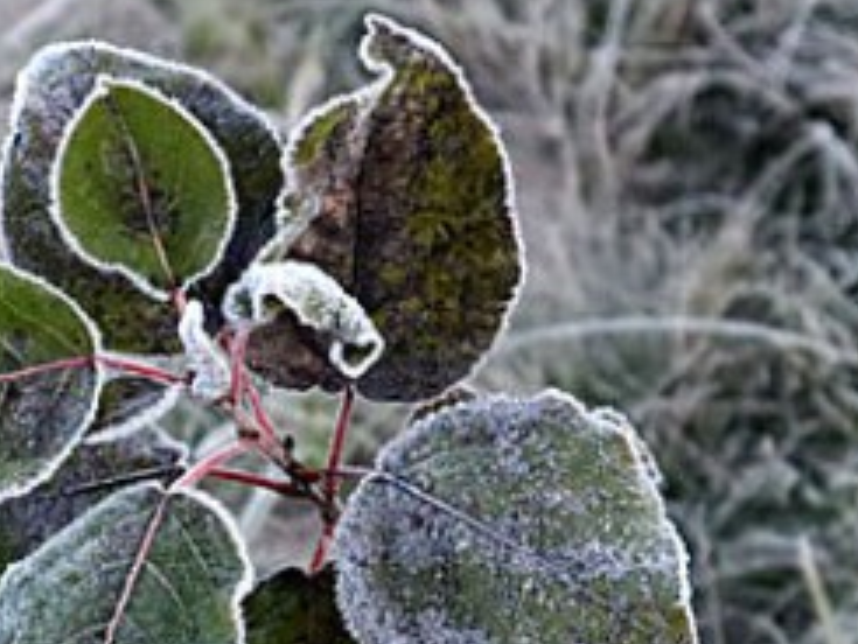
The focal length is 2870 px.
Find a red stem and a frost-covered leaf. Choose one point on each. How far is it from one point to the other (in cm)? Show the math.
Red stem: at (334, 481), depth ≈ 49.9 cm
Frost-covered leaf: at (400, 222), depth ≈ 46.4 cm
Offset in the image plane ≈ 4.2 cm
Depth offset = 49.9 − 46.4 = 3.5 cm
Distance = √(offset in the image plane² + depth offset²) = √(4.2² + 3.5²) = 5.5 cm
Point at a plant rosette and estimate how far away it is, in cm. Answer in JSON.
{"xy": [152, 558], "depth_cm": 47.1}
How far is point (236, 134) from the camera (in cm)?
48.8
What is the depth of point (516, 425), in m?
0.468
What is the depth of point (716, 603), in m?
0.784
